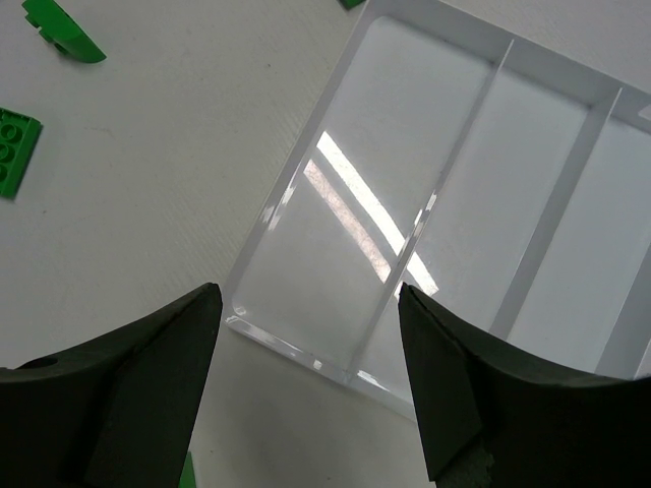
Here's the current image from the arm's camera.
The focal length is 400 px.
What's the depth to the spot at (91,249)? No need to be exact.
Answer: 30 centimetres
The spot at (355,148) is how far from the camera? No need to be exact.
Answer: 30 centimetres
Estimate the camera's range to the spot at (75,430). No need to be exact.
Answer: 6 centimetres
